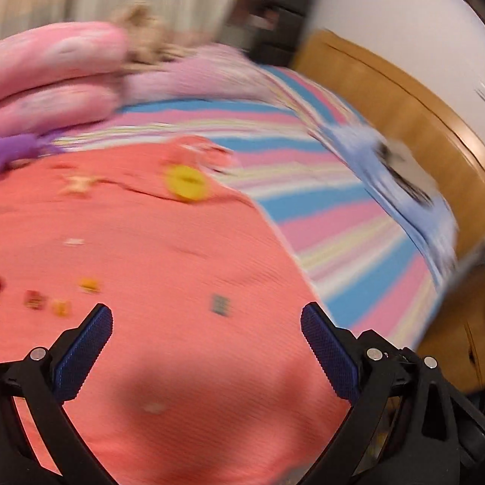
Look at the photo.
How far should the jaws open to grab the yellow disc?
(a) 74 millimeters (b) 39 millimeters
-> (a) 74 millimeters
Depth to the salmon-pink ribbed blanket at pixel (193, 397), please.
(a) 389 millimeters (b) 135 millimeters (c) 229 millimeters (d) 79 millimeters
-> (c) 229 millimeters
